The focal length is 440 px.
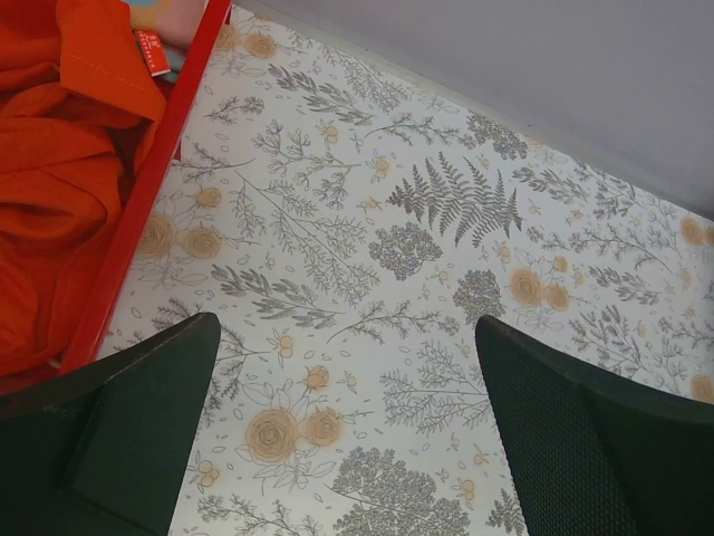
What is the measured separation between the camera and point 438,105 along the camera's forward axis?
1.529 feet

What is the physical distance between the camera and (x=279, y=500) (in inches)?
12.77

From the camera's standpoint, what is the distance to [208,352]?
14.1cm

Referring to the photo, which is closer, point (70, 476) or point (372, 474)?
point (70, 476)

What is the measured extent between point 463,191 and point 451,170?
25 millimetres

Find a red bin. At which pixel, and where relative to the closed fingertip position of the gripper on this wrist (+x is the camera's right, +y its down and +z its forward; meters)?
(146, 201), offset (-0.123, -0.061, 0.119)

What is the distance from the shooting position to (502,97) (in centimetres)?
48.9

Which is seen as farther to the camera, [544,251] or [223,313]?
[544,251]

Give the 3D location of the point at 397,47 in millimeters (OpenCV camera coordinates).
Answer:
(52, -236, 458)

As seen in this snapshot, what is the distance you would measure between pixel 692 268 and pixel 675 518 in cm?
61.5

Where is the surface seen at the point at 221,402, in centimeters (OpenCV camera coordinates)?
(-9.5, 9.8, 32.7)

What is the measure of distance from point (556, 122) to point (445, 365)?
0.321 metres

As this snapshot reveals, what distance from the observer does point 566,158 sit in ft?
1.681

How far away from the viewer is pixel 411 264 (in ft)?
1.343

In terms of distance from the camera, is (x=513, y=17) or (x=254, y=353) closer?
(x=254, y=353)

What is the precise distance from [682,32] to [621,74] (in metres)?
0.055

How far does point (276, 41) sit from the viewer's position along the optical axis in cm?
41.8

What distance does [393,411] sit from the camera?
37.0 centimetres
